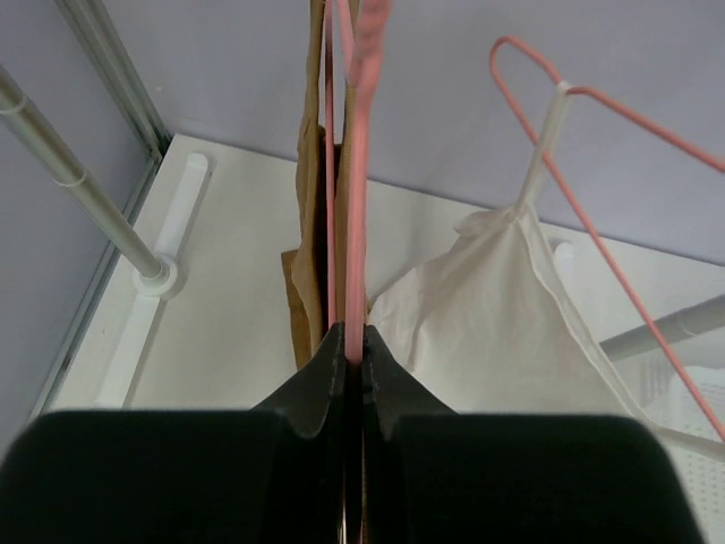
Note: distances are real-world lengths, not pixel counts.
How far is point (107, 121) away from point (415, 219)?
0.425 m

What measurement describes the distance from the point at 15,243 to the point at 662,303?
824mm

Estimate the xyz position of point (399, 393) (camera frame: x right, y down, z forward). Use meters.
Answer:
(0.007, 0.023, 0.086)

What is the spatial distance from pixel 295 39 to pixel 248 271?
0.287m

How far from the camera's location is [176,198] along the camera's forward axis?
1.946ft

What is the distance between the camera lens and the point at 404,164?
611 millimetres

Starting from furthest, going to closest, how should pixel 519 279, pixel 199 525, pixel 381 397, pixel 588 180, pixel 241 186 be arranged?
pixel 241 186, pixel 588 180, pixel 519 279, pixel 381 397, pixel 199 525

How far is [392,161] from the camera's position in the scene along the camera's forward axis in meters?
0.608

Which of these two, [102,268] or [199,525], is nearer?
[199,525]

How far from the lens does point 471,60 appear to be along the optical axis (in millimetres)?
429

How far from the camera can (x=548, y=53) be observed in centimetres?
40.6

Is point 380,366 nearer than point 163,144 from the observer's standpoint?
Yes

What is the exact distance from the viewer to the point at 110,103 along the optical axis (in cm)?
55.0

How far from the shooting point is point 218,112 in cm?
58.7

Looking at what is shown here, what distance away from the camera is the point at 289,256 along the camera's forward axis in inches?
23.57

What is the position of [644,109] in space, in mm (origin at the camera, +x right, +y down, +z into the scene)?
(281, -167, 438)

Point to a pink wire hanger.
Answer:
[356,147]

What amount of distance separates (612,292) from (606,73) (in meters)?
0.342
